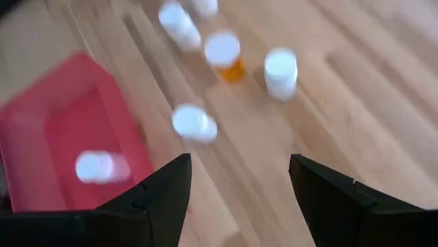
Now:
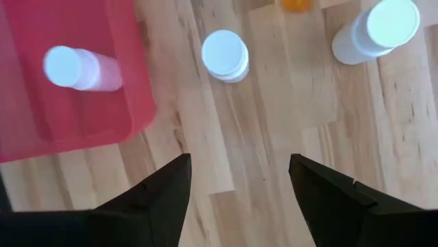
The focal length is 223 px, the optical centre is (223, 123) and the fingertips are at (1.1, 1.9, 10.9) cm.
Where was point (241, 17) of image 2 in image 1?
[202, 98]
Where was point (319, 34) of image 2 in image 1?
[257, 89]
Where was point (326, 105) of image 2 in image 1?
[282, 131]
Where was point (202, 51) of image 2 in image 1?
[175, 124]
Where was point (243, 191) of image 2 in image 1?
[248, 228]
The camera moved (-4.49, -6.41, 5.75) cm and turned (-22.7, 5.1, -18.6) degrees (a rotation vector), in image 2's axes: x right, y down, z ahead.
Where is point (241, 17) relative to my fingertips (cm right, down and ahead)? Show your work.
Match in image 1: (202, 98)
Lens distortion: small
Corrected for the turn = (202, 98) rotated by (22.7, -5.1, 18.6) degrees = (204, -11)
Shift in x = 204 − 241 = -37 px
Pixels from centre = 204 − 223 = -19 px
Depth = (focal length × move right − pixels from centre × move ahead) ÷ shift = (223 × (-4.49) − (-19) × 5.75) ÷ (-37) = (-1001.27 − (-109.25)) ÷ (-37) = -892.02 ÷ (-37) = 24.1 cm
Right of the camera = (x − centre x) × depth ÷ focal length = (241 − 223) × 24.1 ÷ 223 = 1.9 cm
Down from the camera = (y − centre y) × depth ÷ focal length = (17 − 123) × 24.1 ÷ 223 = -11.5 cm
From the fingertips = (right, down, depth) − fingertips = (1.9, -11.5, 24.1) − (1.1, 1.9, 10.9) = (0.8, -13.4, 13.2) cm
Between the fingers? no
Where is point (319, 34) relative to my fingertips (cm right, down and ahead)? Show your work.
Match in image 1: (257, 89)
Lens distortion: small
Corrected for the turn = (257, 89) rotated by (22.7, -5.1, 18.6) degrees = (266, 2)
Shift in x = 266 − 319 = -53 px
Pixels from centre = 266 − 223 = 43 px
Depth = (focal length × move right − pixels from centre × move ahead) ÷ shift = (223 × (-4.49) − 43 × 5.75) ÷ (-53) = (-1001.27 − 247.25) ÷ (-53) = -1248.52 ÷ (-53) = 23.6 cm
Right of the camera ≈ 10.3 cm
Down from the camera ≈ -9.5 cm
From the fingertips = (right, down, depth) − fingertips = (10.3, -9.5, 23.6) − (1.1, 1.9, 10.9) = (9.2, -11.4, 12.7) cm
Between the fingers? no
